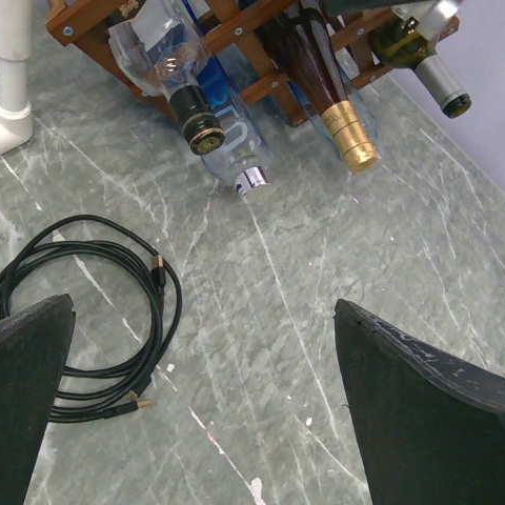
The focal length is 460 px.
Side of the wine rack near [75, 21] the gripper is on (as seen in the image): right
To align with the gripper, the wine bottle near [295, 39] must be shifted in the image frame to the left.
